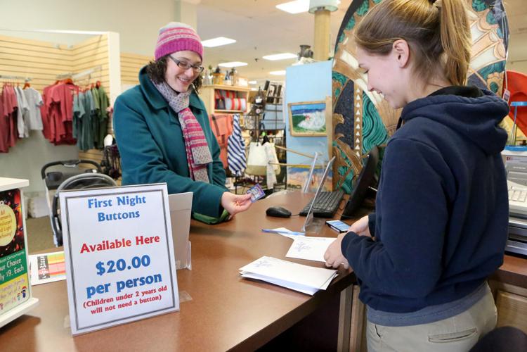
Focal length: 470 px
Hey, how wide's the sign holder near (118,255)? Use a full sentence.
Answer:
The sign holder near (118,255) is approximately 0.22 meters in width.
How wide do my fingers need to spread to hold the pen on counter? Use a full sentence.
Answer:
To grasp the pen on counter, the gripper must open about 0.01 meters.
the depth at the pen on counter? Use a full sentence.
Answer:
The distance from the camera to the pen on counter is 1.43 meters.
